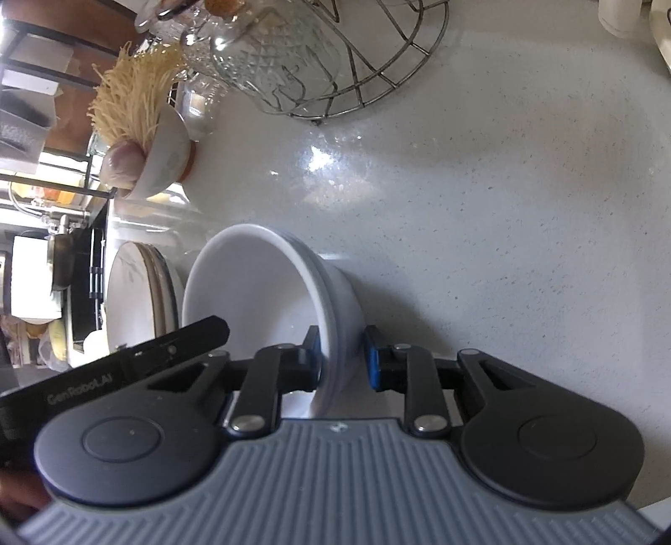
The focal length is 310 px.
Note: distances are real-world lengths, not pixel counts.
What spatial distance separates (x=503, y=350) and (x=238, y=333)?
148 millimetres

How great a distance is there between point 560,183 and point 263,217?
0.201m

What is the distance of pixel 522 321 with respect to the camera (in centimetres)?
12.8

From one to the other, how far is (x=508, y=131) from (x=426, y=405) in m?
0.145

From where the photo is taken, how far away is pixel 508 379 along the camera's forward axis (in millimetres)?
70

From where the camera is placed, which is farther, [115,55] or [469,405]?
[115,55]

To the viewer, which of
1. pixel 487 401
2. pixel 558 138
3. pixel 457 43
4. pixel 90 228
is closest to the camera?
pixel 487 401

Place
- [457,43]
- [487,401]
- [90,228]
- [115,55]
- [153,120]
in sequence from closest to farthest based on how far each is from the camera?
1. [487,401]
2. [457,43]
3. [153,120]
4. [115,55]
5. [90,228]

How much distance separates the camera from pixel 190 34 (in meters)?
0.159

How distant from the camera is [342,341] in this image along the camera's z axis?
0.116 meters

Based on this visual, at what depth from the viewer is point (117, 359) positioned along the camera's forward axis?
0.355 ft

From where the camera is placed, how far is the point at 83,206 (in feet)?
2.440

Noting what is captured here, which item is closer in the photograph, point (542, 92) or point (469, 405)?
point (469, 405)

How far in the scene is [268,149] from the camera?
23.6cm

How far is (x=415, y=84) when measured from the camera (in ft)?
0.553

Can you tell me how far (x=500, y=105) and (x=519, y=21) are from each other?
73 mm

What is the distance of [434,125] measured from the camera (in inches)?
6.35

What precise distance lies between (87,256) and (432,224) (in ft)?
3.867

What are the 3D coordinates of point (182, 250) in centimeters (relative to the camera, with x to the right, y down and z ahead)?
(-16.6, -0.7, 29.9)

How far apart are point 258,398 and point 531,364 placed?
0.422ft

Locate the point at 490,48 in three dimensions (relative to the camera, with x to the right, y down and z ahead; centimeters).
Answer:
(9.4, -12.9, 14.1)

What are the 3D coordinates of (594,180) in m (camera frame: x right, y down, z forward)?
(0.127, -0.038, 0.110)

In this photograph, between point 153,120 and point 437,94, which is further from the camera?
point 153,120
